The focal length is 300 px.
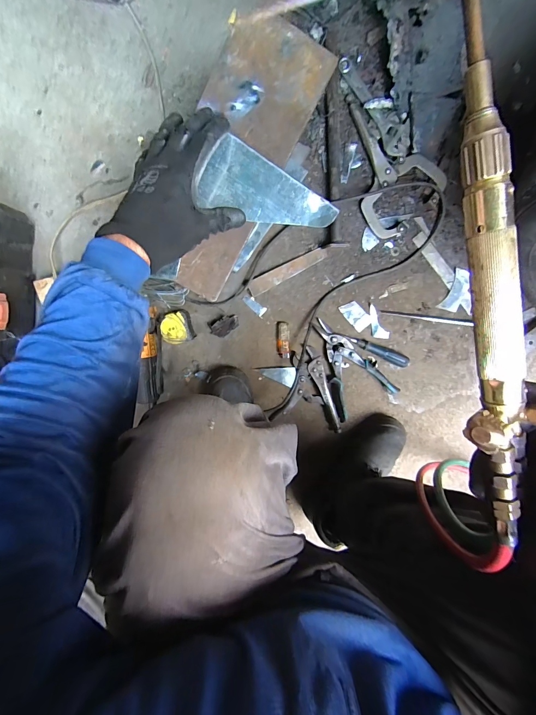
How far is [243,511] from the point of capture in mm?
239

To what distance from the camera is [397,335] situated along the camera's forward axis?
2.232ft

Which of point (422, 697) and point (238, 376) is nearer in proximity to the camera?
point (422, 697)

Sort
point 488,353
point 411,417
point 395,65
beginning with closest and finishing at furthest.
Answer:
point 488,353, point 395,65, point 411,417

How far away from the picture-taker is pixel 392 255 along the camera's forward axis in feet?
2.108

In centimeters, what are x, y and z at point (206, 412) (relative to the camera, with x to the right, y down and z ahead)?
(-5.2, 4.7, 25.8)

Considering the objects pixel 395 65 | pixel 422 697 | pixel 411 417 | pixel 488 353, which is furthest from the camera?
pixel 411 417

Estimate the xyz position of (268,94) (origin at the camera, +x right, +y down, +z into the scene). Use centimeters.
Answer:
(0.0, -31.3, 36.3)

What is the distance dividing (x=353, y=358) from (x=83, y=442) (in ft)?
1.747

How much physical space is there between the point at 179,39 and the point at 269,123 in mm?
404

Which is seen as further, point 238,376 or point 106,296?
point 238,376

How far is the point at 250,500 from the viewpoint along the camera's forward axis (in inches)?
9.59

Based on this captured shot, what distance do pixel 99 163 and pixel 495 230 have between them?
0.711 metres

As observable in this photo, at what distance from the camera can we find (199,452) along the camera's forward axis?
0.757 ft

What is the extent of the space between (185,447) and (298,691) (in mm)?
173

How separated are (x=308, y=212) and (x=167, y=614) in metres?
0.429

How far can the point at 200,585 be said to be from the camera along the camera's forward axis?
0.804 ft

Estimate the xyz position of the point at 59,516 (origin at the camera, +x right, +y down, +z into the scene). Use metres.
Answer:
(-0.161, 0.122, 0.235)

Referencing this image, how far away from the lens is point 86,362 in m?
0.290

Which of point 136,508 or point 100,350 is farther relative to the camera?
point 100,350

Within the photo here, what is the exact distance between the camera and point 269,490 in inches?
10.83

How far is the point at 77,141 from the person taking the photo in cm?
60.4

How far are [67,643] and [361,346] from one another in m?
0.614
